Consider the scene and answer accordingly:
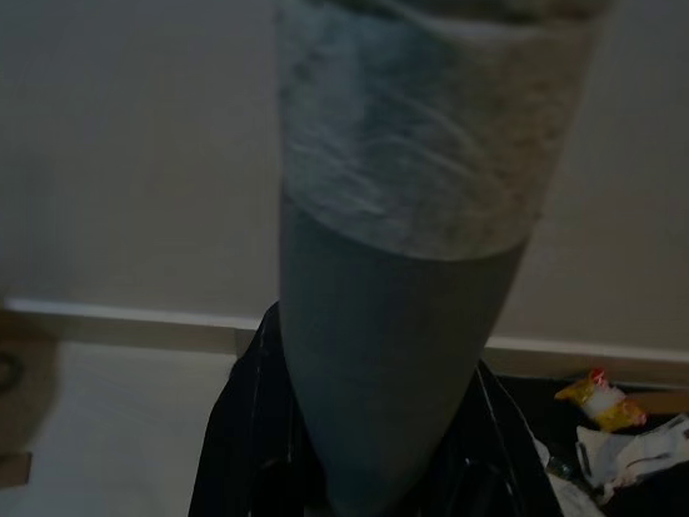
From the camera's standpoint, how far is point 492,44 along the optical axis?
64 mm

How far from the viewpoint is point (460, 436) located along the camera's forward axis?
0.219 ft

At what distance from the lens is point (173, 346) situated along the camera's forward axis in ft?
2.528

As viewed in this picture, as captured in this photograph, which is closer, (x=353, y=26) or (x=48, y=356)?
(x=353, y=26)

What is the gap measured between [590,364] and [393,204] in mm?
854

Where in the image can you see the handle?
(405,269)

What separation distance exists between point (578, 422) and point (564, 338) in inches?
5.67

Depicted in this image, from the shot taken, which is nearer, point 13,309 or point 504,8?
point 504,8

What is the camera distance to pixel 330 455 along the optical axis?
0.067 meters

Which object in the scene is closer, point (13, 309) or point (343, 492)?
point (343, 492)

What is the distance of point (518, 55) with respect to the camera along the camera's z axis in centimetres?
7.3

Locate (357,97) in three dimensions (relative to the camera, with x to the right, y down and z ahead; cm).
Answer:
(0.1, -1.8, 5.6)

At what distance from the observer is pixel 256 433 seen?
0.063 m

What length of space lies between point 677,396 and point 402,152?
98.4 centimetres

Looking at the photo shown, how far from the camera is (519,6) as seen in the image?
77 millimetres

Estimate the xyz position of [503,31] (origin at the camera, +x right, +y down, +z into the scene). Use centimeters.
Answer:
(2.1, -3.0, 6.9)

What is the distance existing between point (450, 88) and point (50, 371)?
0.858 meters

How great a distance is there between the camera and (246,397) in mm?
68
